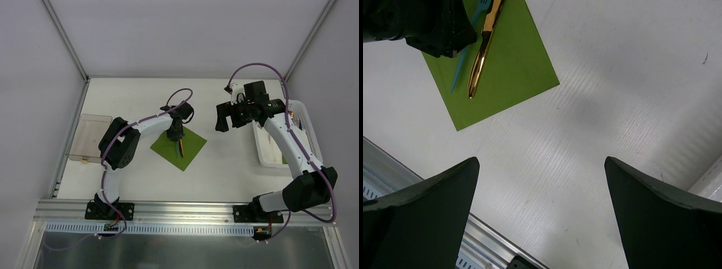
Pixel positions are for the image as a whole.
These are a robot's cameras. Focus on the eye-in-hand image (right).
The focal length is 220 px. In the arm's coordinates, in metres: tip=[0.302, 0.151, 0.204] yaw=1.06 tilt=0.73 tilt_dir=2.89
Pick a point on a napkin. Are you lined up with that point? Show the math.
Napkin: at (515, 62)
Going straight down, the gripper lands at: (570, 126)
Offset right in the picture ≈ -0.086 m
Offset up in the picture ≈ 0.096 m
Picture right, in the arm's axes = (cos(yaw), sin(yaw)) = (cos(1.06), sin(1.06)) = (0.489, 0.872)
Picture up, in the arm's axes = (-sin(yaw), cos(yaw)) = (-0.872, 0.489)
Move = offset right × picture right + offset up × picture up = -0.086 × (0.489, 0.872) + 0.096 × (-0.872, 0.489) = (-0.126, -0.028) m
Goal = tip + move = (0.302, 0.151) + (-0.126, -0.028) = (0.176, 0.123) m
Distance to move = √((-0.126)² + (-0.028)²) = 0.129 m
Lined up (within 0.02 m)? 0.129 ≥ 0.02, so no
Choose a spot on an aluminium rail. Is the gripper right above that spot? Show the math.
Aluminium rail: at (482, 237)
Going straight down, the gripper lands at: (570, 126)
Offset right in the picture ≈ -0.168 m
Offset up in the picture ≈ -0.221 m
Picture right, in the arm's axes = (cos(yaw), sin(yaw)) = (cos(1.06), sin(1.06)) = (0.489, 0.872)
Picture up, in the arm's axes = (-sin(yaw), cos(yaw)) = (-0.872, 0.489)
Move = offset right × picture right + offset up × picture up = -0.168 × (0.489, 0.872) + (-0.221) × (-0.872, 0.489) = (0.111, -0.255) m
Goal = tip + move = (0.302, 0.151) + (0.111, -0.255) = (0.413, -0.104) m
Distance to move = √(0.111² + (-0.255)²) = 0.278 m
Lined up (within 0.02 m)? 0.278 ≥ 0.02, so no
